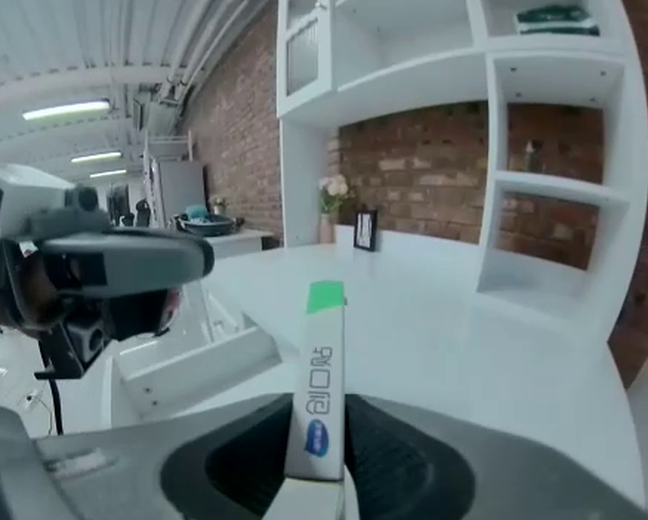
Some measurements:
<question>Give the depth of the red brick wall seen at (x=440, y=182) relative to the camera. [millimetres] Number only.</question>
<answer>732</answer>
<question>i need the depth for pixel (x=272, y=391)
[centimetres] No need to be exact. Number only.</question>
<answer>35</answer>
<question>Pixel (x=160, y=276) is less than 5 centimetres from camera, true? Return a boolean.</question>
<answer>false</answer>
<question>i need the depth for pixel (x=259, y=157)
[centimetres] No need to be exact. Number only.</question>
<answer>159</answer>
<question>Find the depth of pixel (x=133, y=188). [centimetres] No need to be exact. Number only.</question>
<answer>500</answer>
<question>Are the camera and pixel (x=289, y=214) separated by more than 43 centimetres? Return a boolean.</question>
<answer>true</answer>
